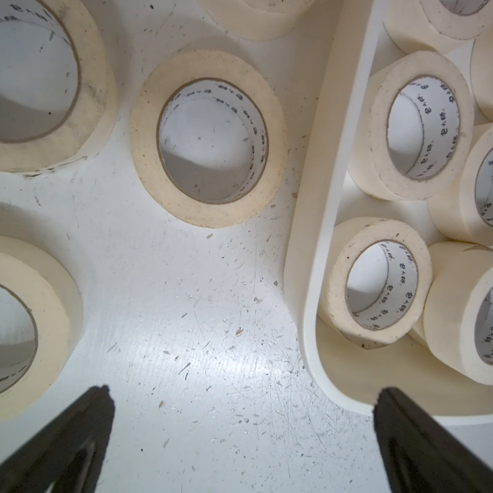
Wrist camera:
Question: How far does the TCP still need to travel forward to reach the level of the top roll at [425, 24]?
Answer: Looks like 8.6 inches.

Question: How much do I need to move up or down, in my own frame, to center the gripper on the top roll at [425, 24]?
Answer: Shift 5.4 inches up to line up.

